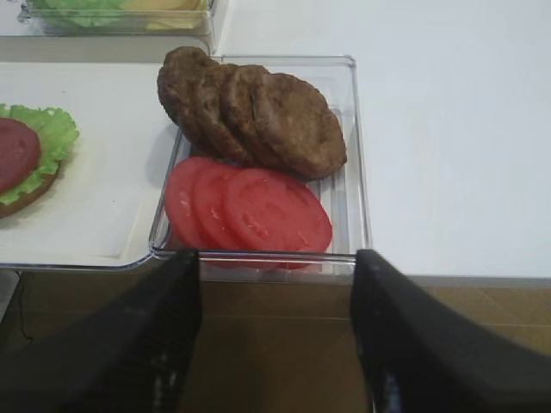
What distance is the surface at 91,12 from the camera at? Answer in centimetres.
The depth is 41.0 centimetres.

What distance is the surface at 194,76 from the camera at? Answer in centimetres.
The depth is 31.5 centimetres.

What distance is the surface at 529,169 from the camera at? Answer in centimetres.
The depth is 33.8 centimetres.

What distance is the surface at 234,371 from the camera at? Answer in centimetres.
The depth is 100.0 centimetres.

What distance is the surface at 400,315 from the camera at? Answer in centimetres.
The depth is 8.2 centimetres.

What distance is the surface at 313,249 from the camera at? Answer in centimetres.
The depth is 27.6 centimetres.

